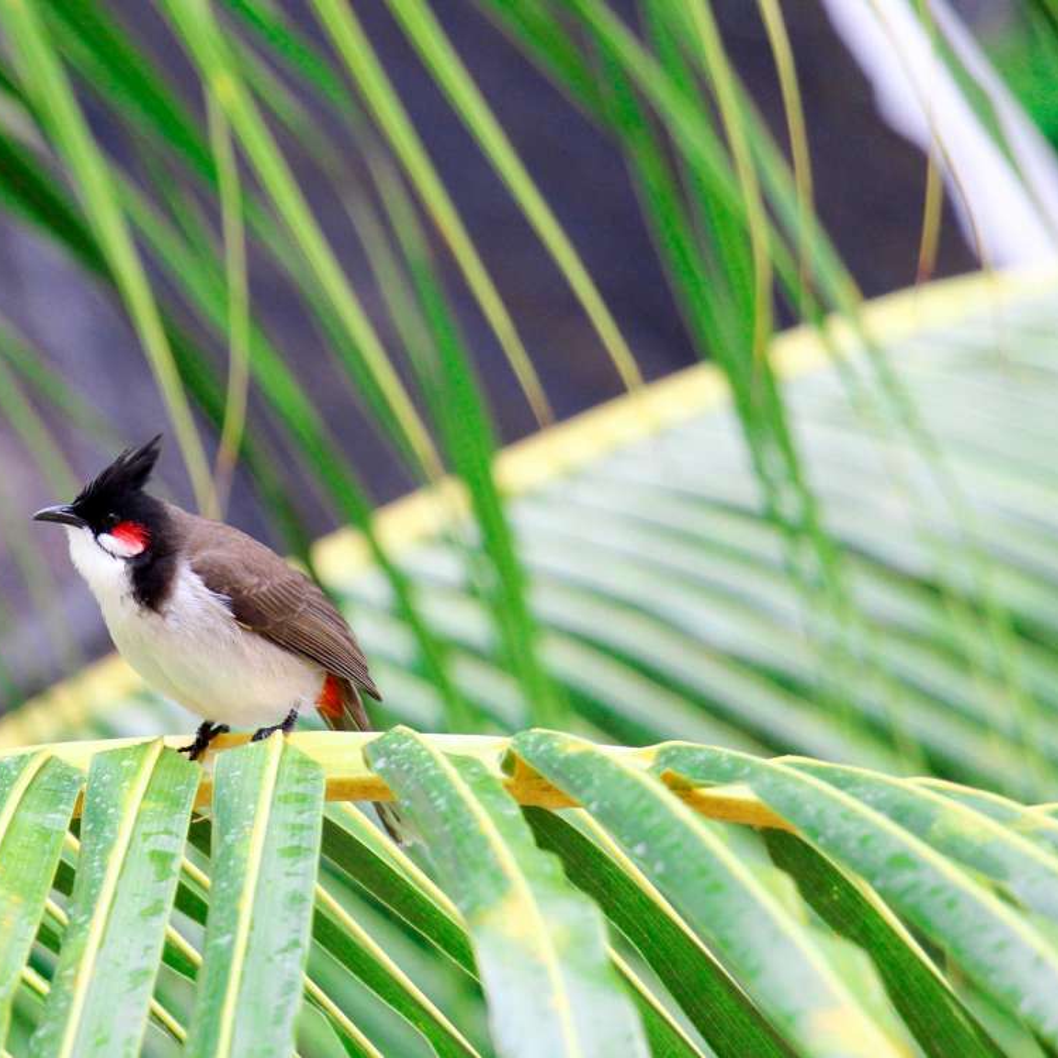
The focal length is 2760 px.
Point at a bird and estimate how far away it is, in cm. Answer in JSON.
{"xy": [209, 610], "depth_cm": 97.7}
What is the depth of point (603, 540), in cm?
105.3
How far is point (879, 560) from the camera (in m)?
1.033
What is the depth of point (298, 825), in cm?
61.3
